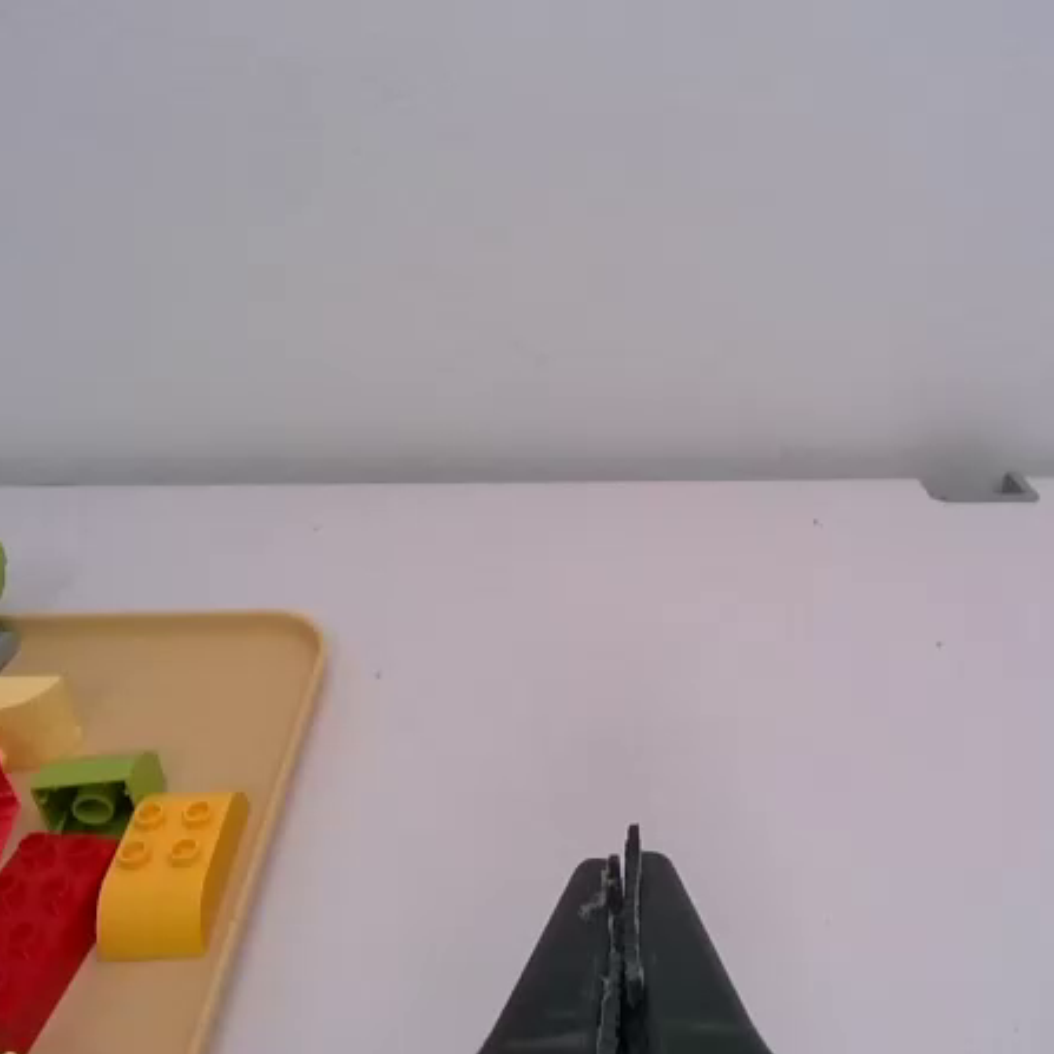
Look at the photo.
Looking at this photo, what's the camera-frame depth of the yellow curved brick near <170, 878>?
About 28.8 centimeters
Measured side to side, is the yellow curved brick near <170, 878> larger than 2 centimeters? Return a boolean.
True
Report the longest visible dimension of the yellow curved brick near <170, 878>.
About 5.4 centimeters
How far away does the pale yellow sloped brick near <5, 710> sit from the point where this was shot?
About 34.3 centimeters
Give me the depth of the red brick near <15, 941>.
About 27.1 centimeters
